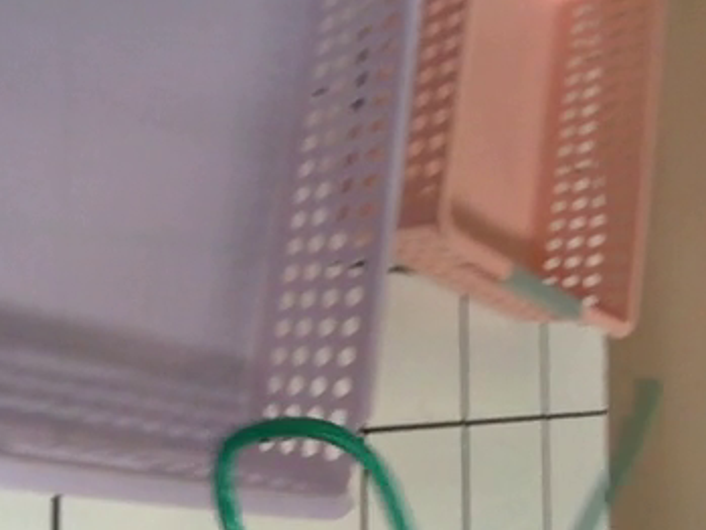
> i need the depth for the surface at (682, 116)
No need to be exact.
The surface at (682, 116) lies at roughly 0.74 metres from the camera.
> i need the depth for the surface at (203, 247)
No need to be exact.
The surface at (203, 247) lies at roughly 0.41 metres from the camera.
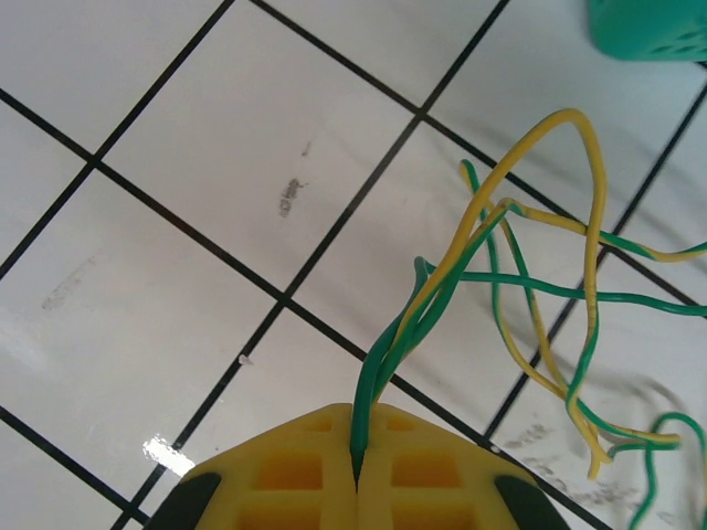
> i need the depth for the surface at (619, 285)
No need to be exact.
The surface at (619, 285) lies at roughly 0.19 metres from the camera.
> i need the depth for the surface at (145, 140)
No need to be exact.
The surface at (145, 140) lies at roughly 0.18 metres from the camera.
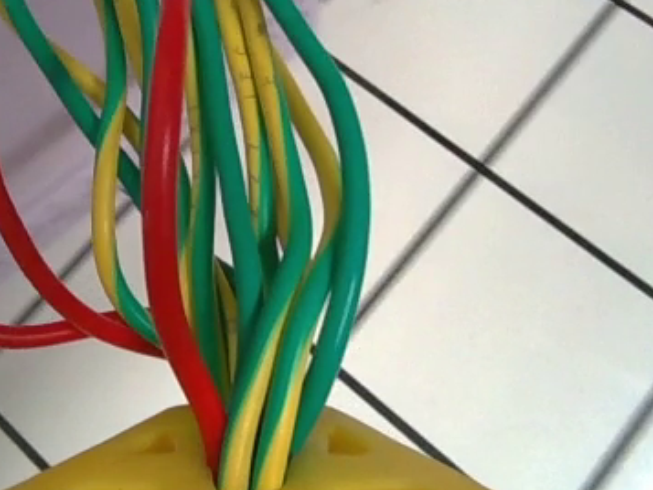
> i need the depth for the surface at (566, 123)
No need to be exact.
The surface at (566, 123) lies at roughly 0.31 metres from the camera.
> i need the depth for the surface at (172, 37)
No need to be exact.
The surface at (172, 37) lies at roughly 0.07 metres from the camera.
